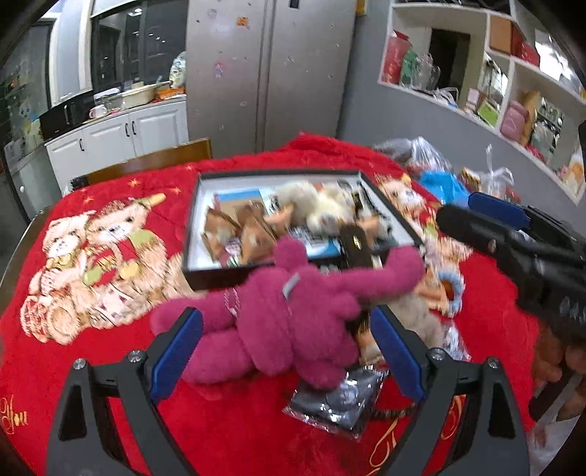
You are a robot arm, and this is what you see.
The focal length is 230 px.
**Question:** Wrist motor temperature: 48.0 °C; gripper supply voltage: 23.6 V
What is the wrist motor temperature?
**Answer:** The wrist motor temperature is 48.0 °C.

**Question:** Could you estimate how far the magenta plush near 289,322 is from the camera? Use a full sentence.
**Answer:** The estimated depth of the magenta plush near 289,322 from the camera is 16.0 centimeters.

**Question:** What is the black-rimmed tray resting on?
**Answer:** A table with a red cloth

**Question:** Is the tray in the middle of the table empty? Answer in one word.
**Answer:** No

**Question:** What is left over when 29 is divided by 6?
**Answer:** When 29 is divided by 6, the remainder is 5.

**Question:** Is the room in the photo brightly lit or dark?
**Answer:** Brightly lit

